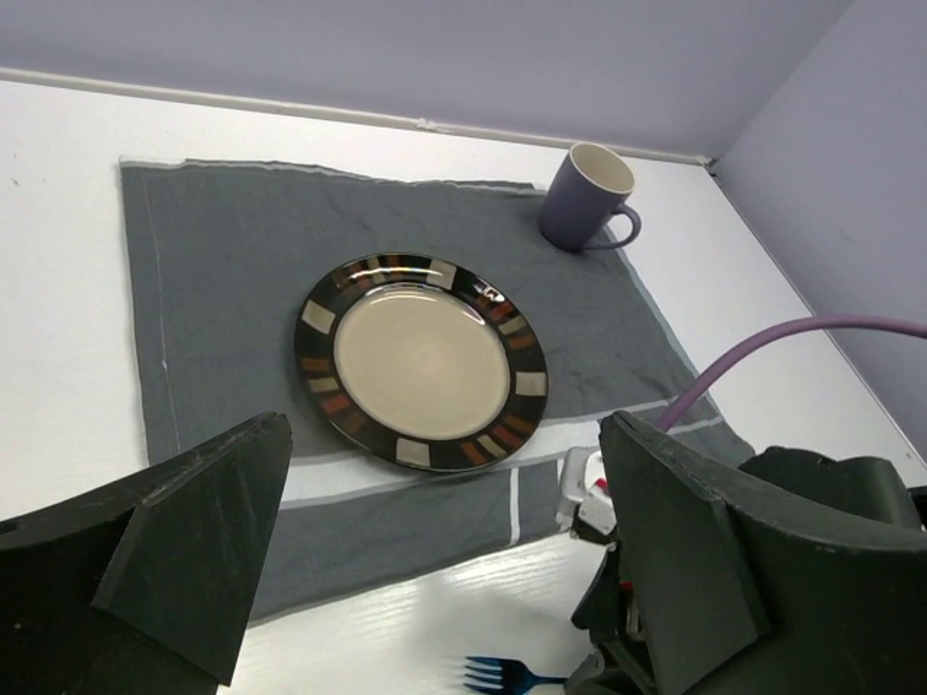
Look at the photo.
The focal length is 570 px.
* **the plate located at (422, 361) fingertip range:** 34.6 centimetres
